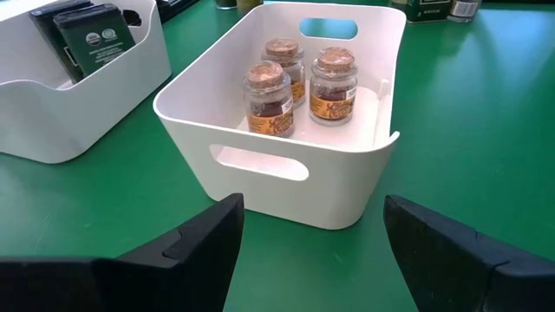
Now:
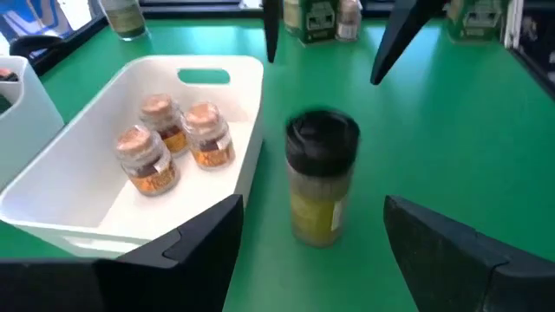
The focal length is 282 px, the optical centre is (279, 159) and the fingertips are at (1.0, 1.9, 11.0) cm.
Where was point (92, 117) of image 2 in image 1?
[223, 49]
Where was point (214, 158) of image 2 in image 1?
[338, 109]
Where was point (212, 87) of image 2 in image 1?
[335, 40]
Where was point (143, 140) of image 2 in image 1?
[276, 75]
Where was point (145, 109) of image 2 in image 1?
[272, 49]
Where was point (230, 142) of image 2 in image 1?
[354, 98]
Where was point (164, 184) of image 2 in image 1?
[283, 129]
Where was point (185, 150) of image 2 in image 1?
[302, 101]
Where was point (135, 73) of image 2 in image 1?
[263, 14]
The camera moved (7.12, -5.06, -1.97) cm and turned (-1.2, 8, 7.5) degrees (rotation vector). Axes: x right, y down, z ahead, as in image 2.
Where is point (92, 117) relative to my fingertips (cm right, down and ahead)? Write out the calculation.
Match in image 1: (223, 49)
Lens distortion: small
With the camera's turn undone = (223, 49) rotated by (1.2, -8, -7.5) degrees = (165, 49)
Parallax in x = 165 - 92 = 73 px
Pixels from centre = 165 - 279 = -114 px
Depth = (focal length * move right - pixels from centre * move ahead) / parallax = (282 * 7.12 - (-114) * (-1.97)) / 73 = (2007.84 - 224.58) / 73 = 1783.26 / 73 = 24.4 cm
Right of the camera ~ -16.4 cm
Down from the camera ~ -3.7 cm
Offset = (right, down, depth) - fingertips = (-16.4, -3.7, 24.4) - (1.0, 1.9, 11.0) = (-17.4, -5.6, 13.4) cm
Would the fingertips close on that exact spot? no
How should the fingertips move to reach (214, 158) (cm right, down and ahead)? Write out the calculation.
Match in image 1: (338, 109)
Lens distortion: small
With the camera's turn undone = (338, 109) rotated by (1.2, -8, -7.5) degrees = (291, 99)
Parallax in x = 291 - 214 = 77 px
Pixels from centre = 291 - 279 = 12 px
Depth = (focal length * move right - pixels from centre * move ahead) / parallax = (282 * 7.12 - 12 * (-1.97)) / 77 = (2007.84 - (-23.64)) / 77 = 2031.48 / 77 = 26.4 cm
Right of the camera = (x - centre x) * depth / focal length = (214 - 279) * 26.4 / 282 = -6.1 cm
Down from the camera = (y - centre y) * depth / focal length = (158 - 159) * 26.4 / 282 = -0.1 cm
Offset = (right, down, depth) - fingertips = (-6.1, -0.1, 26.4) - (1.0, 1.9, 11.0) = (-7.1, -2.0, 15.4) cm
Would the fingertips close on that exact spot? no
